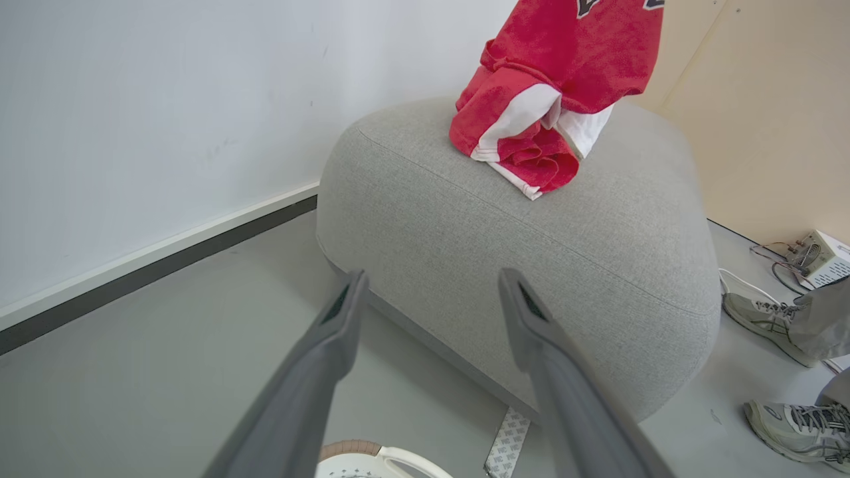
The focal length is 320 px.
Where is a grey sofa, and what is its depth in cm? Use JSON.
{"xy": [531, 245], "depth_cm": 36.6}
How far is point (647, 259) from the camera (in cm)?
35.1
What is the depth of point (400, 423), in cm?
48.7
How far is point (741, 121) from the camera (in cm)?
123.6
